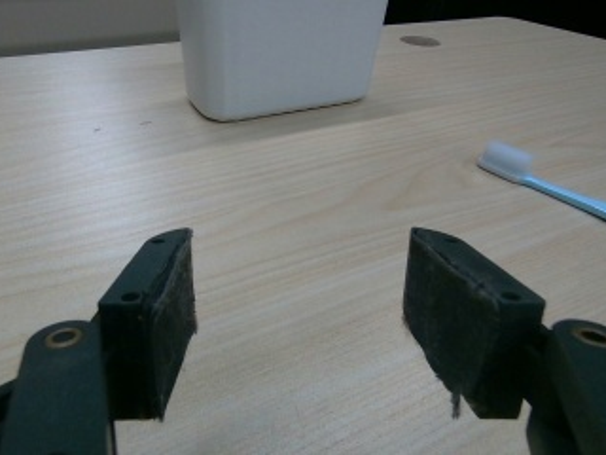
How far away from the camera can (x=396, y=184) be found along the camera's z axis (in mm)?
243

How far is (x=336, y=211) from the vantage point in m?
0.217

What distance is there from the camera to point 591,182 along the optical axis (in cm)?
26.6

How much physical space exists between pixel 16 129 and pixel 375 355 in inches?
10.48

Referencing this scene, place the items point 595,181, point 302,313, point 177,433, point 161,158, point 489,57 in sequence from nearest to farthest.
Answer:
point 177,433 < point 302,313 < point 161,158 < point 595,181 < point 489,57

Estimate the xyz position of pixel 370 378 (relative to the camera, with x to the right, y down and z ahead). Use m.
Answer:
(0.023, 0.052, 0.143)

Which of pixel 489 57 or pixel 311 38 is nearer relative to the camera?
pixel 311 38

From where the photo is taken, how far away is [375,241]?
0.658ft

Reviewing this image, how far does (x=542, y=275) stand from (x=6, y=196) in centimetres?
26.3

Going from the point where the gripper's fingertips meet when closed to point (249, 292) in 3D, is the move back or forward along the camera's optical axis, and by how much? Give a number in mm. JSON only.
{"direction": "forward", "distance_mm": 53}

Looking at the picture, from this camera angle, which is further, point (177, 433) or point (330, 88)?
point (330, 88)

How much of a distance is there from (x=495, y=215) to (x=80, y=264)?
0.207m

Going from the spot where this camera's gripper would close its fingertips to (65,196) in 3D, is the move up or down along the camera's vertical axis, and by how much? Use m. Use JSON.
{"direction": "up", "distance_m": 0.024}

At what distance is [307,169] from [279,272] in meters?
0.089

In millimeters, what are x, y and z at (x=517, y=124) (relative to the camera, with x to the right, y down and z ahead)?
(164, -80, 331)

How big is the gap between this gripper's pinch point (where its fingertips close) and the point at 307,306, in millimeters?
56

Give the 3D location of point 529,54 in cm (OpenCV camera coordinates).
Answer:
(26.4, -20.3, 50.3)

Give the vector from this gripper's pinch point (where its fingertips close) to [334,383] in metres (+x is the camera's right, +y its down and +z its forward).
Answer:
(0.011, 0.045, 0.026)

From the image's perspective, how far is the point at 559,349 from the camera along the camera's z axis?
0.067m

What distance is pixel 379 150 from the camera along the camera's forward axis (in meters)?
0.275

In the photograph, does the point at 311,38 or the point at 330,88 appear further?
the point at 330,88

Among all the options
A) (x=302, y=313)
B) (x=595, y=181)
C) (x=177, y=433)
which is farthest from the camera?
(x=595, y=181)

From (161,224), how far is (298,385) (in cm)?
10.4

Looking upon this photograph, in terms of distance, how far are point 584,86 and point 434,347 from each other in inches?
17.22

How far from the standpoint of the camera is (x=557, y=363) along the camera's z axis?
0.219 ft

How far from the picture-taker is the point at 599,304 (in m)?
0.183

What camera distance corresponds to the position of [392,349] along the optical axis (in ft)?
0.503
